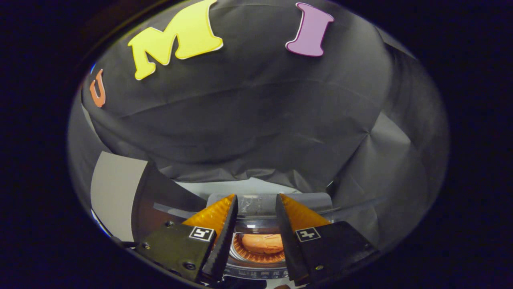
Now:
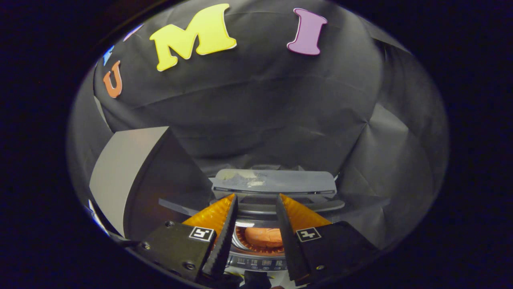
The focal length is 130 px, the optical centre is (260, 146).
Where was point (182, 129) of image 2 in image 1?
[170, 138]
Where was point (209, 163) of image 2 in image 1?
[201, 168]
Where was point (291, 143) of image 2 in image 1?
[286, 149]
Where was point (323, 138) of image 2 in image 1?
[320, 145]
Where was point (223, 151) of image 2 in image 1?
[215, 158]
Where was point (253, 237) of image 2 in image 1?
[251, 244]
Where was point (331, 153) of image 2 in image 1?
[328, 160]
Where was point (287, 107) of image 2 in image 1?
[283, 114]
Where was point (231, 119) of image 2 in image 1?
[221, 128]
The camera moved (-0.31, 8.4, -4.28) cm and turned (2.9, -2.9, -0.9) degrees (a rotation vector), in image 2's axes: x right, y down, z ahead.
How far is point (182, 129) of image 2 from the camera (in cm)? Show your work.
Match in image 1: (170, 138)
Lens distortion: too large to triangulate
Depth by eye ≈ 63.9 cm
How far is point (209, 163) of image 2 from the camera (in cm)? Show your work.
Match in image 1: (201, 168)
Lens distortion: too large to triangulate
Depth by eye ≈ 99.4 cm
